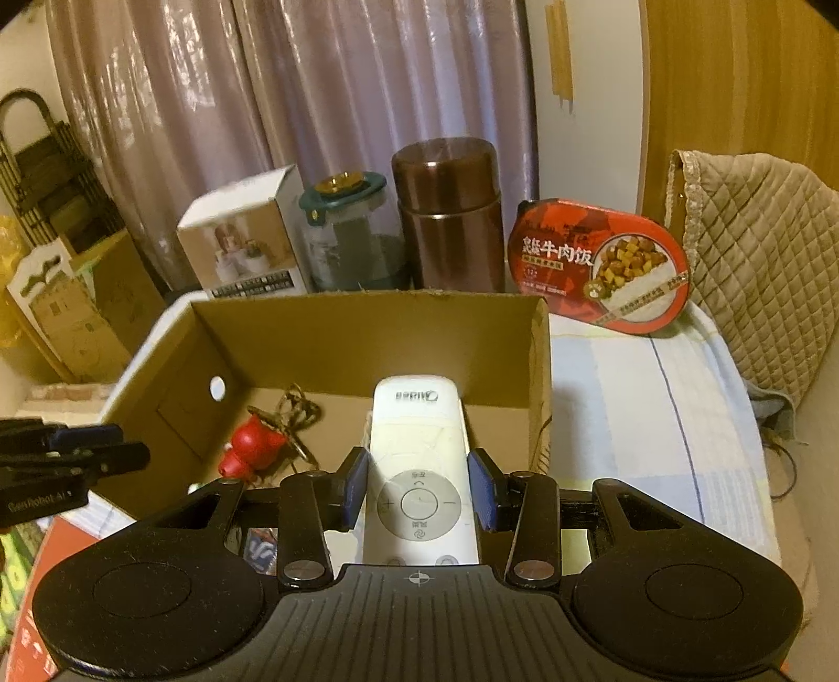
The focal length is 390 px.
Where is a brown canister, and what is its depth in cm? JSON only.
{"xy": [444, 178], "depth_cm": 34.5}
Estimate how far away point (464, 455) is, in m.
0.139
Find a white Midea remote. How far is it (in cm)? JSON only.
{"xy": [418, 522], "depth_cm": 12.0}
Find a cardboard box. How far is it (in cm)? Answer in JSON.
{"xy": [240, 235], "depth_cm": 38.9}
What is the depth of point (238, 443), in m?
0.326
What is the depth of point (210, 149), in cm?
115.9
